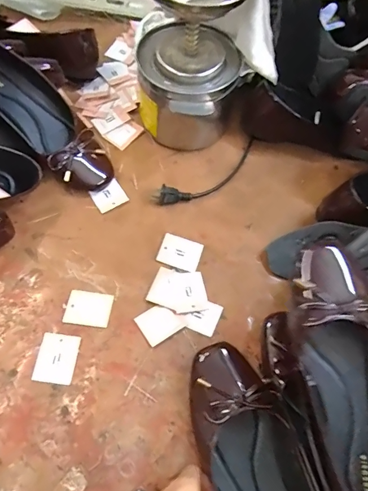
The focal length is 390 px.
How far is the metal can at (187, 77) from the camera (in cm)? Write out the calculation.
Endpoints: (183, 20), (183, 150)
Physical size ~ 17.6 cm
Apparent size = 150 - 20 = 130 px
Depth = focal length * physical size / apparent size = 390 * 17.6 / 130 = 52.8 cm
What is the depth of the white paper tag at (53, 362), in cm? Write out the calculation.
Endpoints: (62, 334), (51, 383)
Physical size ~ 5.5 cm
Apparent size = sqrt((62 - 51)**2 + (383 - 334)**2) = 50 px
Depth = focal length * physical size / apparent size = 390 * 5.5 / 50 = 42.9 cm
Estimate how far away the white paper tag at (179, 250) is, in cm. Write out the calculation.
Endpoints: (160, 246), (199, 260)
Physical size ~ 5.3 cm
Apparent size = sqrt((199 - 160)**2 + (260 - 246)**2) = 41 px
Depth = focal length * physical size / apparent size = 390 * 5.3 / 41 = 50.4 cm
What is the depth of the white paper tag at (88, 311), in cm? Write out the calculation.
Endpoints: (65, 306), (110, 312)
Physical size ~ 5.3 cm
Apparent size = sqrt((110 - 65)**2 + (312 - 306)**2) = 45 px
Depth = focal length * physical size / apparent size = 390 * 5.3 / 45 = 45.9 cm
